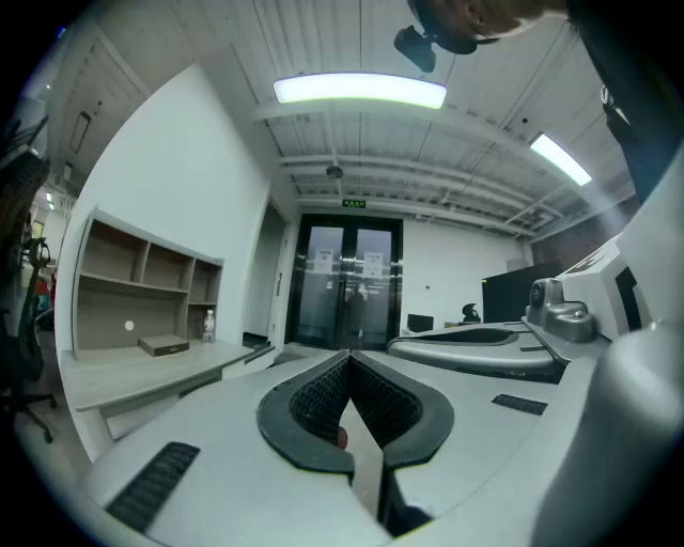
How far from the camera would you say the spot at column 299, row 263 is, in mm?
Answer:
Roughly 2749mm from the viewpoint.
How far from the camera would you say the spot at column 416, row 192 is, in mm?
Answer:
Roughly 2155mm from the viewpoint.
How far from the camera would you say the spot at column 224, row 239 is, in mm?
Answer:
Roughly 1127mm from the viewpoint.
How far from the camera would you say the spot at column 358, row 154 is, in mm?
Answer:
Roughly 1712mm from the viewpoint.
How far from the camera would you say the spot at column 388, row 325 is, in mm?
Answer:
Roughly 2537mm from the viewpoint.
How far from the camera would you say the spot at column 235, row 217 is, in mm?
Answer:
Roughly 1217mm from the viewpoint.
